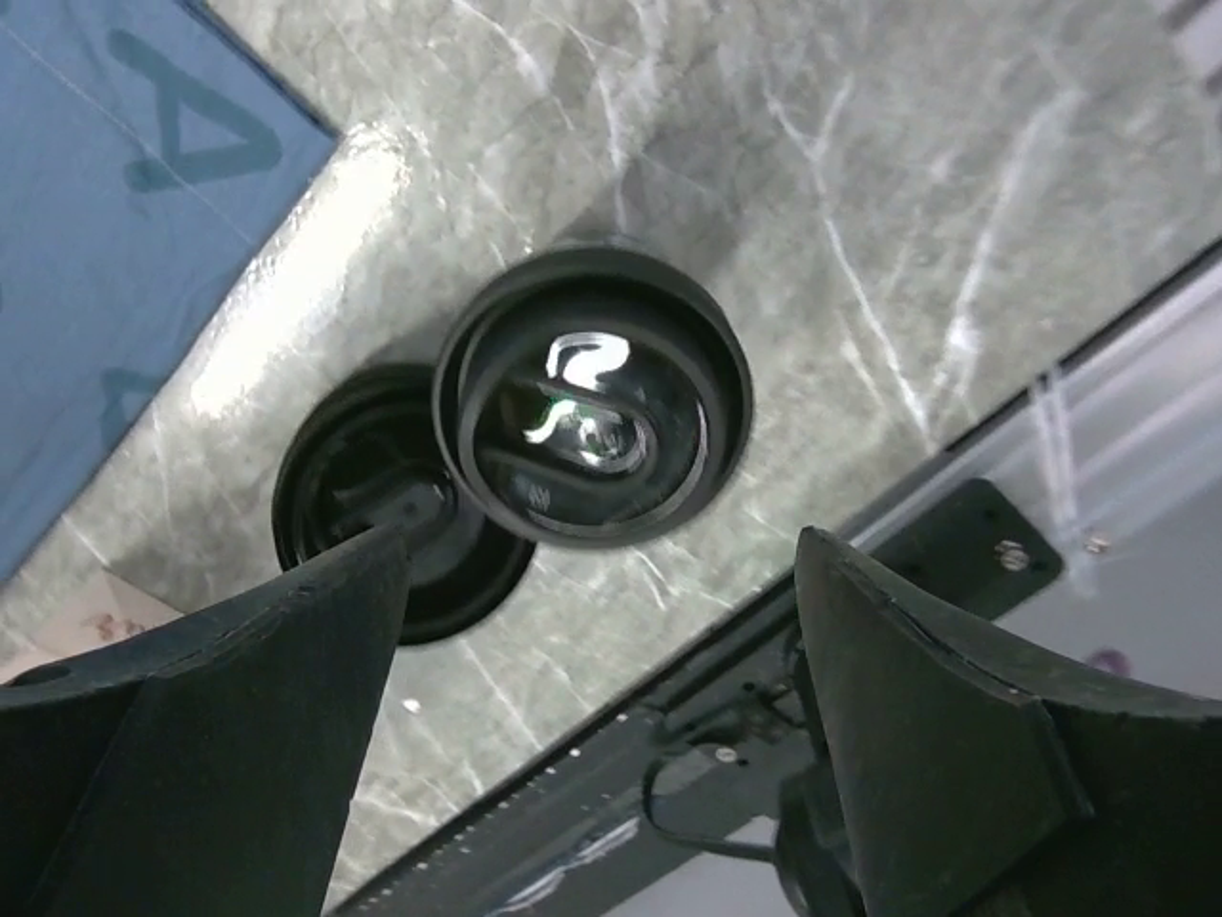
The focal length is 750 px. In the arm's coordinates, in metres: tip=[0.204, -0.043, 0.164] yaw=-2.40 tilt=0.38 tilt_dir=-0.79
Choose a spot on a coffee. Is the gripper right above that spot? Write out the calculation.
Coffee: pixel (594, 409)
Where the gripper would land: (610, 429)
Gap right in the image ~ -0.004 m
Gap up in the image ~ 0.006 m
Image right, in the arm's axes = (cos(yaw), sin(yaw)) = (cos(-2.40), sin(-2.40)) = (-0.737, -0.675)
Image up, in the arm's axes = (-sin(yaw), cos(yaw)) = (0.675, -0.737)
Move = gap right * image right + gap up * image up = -0.004 * (-0.737, -0.675) + 0.006 * (0.675, -0.737) = (0.007, -0.002) m
New position = tip + move = (0.204, -0.043) + (0.007, -0.002) = (0.211, -0.045) m
Length of the move = sqrt(0.007**2 + (-0.002)**2) = 0.007 m
Lined up (within 0.02 m)? 0.007 < 0.02, so yes
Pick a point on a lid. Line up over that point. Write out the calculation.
Lid: pixel (384, 501)
Where the gripper would land: (610, 429)
Gap right in the image ~ -0.081 m
Gap up in the image ~ -0.052 m
Image right, in the arm's axes = (cos(yaw), sin(yaw)) = (cos(-2.40), sin(-2.40)) = (-0.737, -0.675)
Image up, in the arm's axes = (-sin(yaw), cos(yaw)) = (0.675, -0.737)
Move = gap right * image right + gap up * image up = -0.081 * (-0.737, -0.675) + (-0.052) * (0.675, -0.737) = (0.025, 0.093) m
New position = tip + move = (0.204, -0.043) + (0.025, 0.093) = (0.229, 0.050) m
Length of the move = sqrt(0.025**2 + 0.093**2) = 0.096 m
Lined up already (within 0.02 m)? 0.096 >= 0.02, so no
